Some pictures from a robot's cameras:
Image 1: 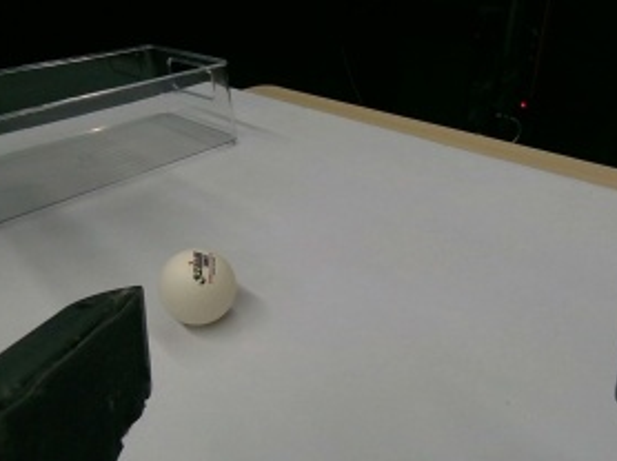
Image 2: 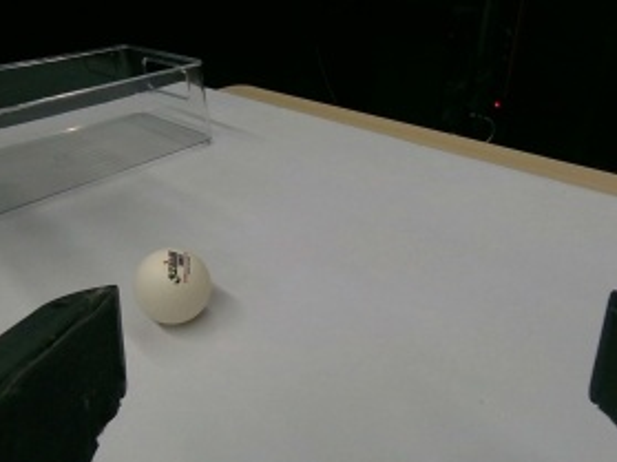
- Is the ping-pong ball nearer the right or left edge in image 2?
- Left
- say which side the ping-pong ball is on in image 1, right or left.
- Left
